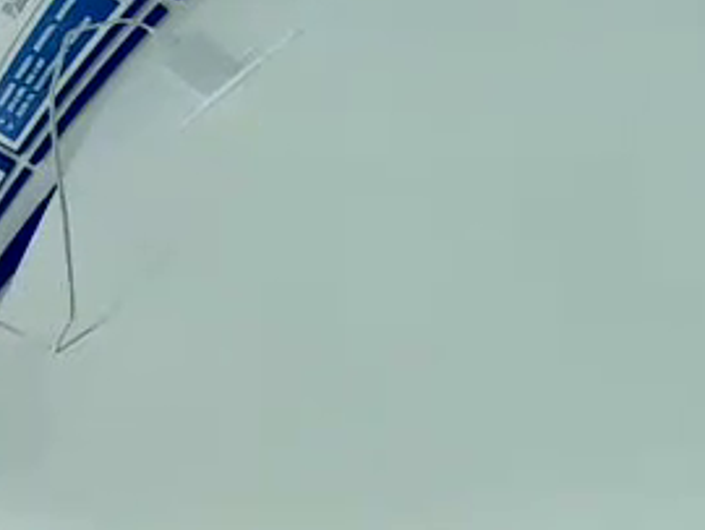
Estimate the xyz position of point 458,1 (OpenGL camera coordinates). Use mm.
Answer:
(60, 138, -261)

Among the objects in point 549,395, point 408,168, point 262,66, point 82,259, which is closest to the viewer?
point 549,395

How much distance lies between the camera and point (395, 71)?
0.850ft

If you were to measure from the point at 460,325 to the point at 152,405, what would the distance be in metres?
0.153

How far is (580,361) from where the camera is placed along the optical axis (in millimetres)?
119

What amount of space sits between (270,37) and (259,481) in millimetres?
385

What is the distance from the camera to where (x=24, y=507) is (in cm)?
26.9

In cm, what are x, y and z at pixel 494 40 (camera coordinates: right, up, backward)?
(6.4, 9.7, -21.9)

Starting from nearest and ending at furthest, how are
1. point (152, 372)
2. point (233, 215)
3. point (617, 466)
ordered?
1. point (617, 466)
2. point (152, 372)
3. point (233, 215)

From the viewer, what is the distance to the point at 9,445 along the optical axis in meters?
0.346

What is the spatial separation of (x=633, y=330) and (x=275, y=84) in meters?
0.304

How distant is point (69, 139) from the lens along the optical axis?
2425 mm

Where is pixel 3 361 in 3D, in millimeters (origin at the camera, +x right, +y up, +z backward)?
(-367, -91, -495)

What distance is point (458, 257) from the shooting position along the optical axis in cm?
16.4

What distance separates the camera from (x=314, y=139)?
27.2 centimetres

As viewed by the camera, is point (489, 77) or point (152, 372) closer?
point (489, 77)

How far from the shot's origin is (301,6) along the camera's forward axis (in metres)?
0.438

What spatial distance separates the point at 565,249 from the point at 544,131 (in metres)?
0.049

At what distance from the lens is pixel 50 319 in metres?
0.439

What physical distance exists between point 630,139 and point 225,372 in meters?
0.166

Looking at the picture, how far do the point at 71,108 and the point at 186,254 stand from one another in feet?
8.036

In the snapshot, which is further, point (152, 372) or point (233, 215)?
point (233, 215)

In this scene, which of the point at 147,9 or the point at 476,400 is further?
the point at 147,9
